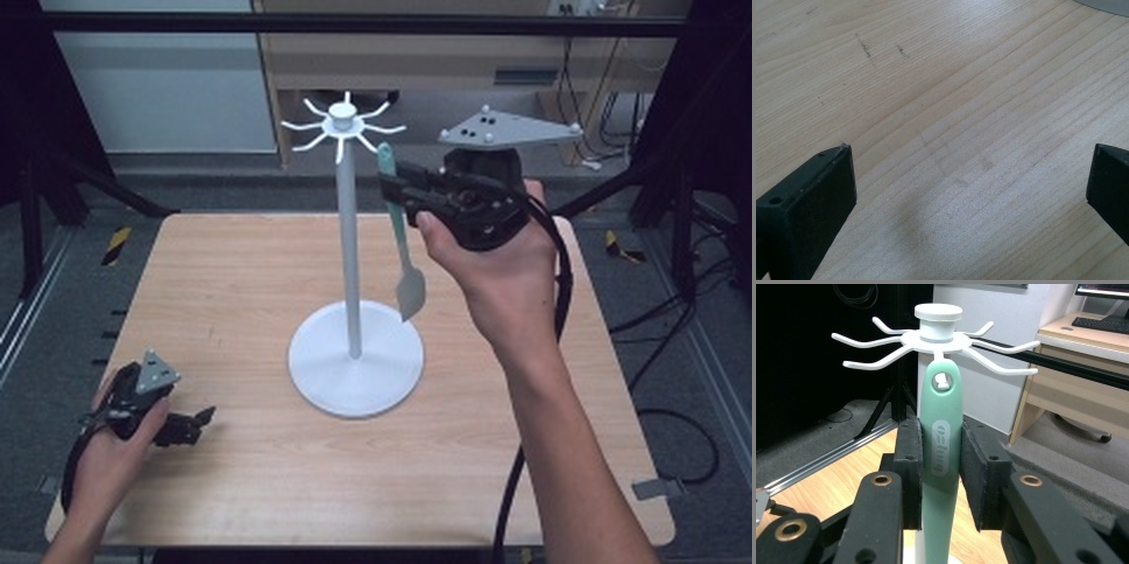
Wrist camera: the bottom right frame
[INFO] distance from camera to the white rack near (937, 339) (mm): 125
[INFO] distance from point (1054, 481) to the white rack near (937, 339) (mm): 1551
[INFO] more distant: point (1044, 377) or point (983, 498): point (1044, 377)
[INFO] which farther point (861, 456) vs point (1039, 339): point (1039, 339)
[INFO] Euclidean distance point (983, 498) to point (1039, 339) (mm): 1385
